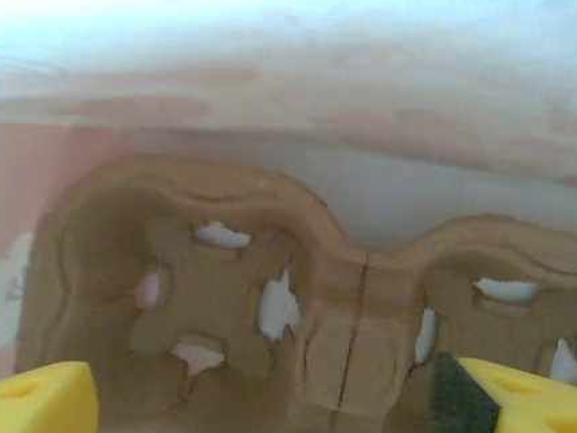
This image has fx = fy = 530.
Is the brown pulp cup carrier located at (238, 295) left or right of the gripper, and by how much?
10mm left
